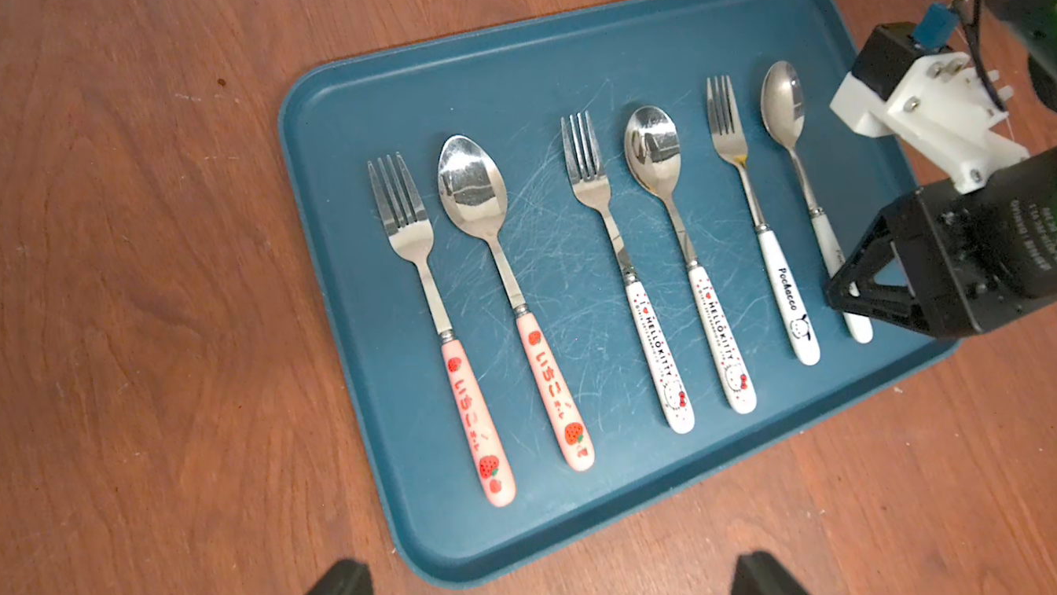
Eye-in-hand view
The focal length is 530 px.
Is the blue tray at (x=493, y=83) over 10cm wide? (yes/no) Yes
Toward the blue tray at (x=493, y=83), how far does the spoon at (x=650, y=129) need to go in each camera direction: left/right, up/down, forward/back? Give it in cm. Use signs: + is left and up and forward. (10, 3, 0)
